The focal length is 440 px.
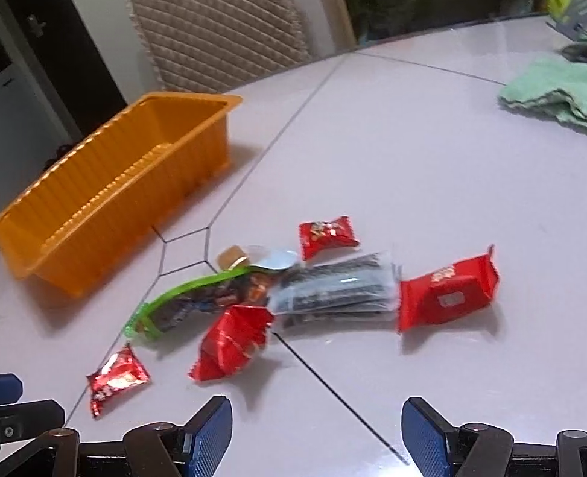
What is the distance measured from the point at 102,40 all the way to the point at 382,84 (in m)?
1.20

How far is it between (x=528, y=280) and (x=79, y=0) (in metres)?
1.53

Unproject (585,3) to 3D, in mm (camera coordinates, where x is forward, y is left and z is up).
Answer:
(411, -344, 301)

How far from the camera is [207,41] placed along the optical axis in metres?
1.16

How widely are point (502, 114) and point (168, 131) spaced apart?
403 mm

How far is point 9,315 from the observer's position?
1.411 ft

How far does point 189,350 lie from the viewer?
1.003 ft

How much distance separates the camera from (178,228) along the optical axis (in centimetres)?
42.5

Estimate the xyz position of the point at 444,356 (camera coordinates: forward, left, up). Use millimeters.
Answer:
(239, -86, -66)

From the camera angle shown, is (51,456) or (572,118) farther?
(572,118)

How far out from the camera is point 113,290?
0.39 metres

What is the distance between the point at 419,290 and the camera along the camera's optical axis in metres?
0.24

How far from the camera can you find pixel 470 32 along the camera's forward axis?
595 mm

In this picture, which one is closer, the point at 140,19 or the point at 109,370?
the point at 109,370

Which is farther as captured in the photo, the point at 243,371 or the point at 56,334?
the point at 56,334

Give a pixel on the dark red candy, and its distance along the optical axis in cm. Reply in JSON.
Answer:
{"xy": [115, 382], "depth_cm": 28.6}

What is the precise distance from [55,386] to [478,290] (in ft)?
1.07

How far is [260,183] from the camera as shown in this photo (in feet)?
1.42
